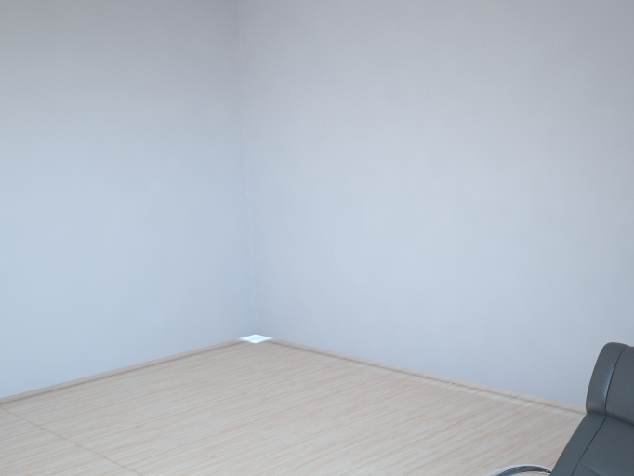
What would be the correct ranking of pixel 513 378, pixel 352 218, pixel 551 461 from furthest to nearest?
1. pixel 352 218
2. pixel 513 378
3. pixel 551 461

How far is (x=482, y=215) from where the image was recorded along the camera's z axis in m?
5.36

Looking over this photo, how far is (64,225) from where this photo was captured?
591cm

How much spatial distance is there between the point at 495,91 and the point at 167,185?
2.67 meters

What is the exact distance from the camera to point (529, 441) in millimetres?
4567

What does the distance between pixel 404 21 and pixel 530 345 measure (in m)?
2.32

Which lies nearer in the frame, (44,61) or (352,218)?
(44,61)

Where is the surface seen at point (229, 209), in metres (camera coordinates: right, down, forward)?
(-0.73, -0.23, 6.93)

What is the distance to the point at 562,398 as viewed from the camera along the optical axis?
5073mm

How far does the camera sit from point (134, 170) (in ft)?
20.6

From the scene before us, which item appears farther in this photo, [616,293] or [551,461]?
[616,293]

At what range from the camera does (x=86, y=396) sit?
5.74m

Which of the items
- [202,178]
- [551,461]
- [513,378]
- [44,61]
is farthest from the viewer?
[202,178]

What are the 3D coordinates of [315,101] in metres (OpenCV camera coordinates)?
(-0.01, -1.04, 6.36)

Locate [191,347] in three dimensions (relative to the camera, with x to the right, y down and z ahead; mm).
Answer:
(-1023, 896, 6743)

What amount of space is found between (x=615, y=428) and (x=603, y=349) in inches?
11.8

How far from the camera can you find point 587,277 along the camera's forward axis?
4870mm

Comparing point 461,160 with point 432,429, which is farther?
point 461,160

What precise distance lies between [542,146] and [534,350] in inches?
50.6

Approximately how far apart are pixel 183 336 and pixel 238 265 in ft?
2.56

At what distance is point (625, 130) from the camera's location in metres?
4.62

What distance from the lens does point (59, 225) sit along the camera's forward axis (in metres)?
5.88

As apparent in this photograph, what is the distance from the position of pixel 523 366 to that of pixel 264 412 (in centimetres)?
170
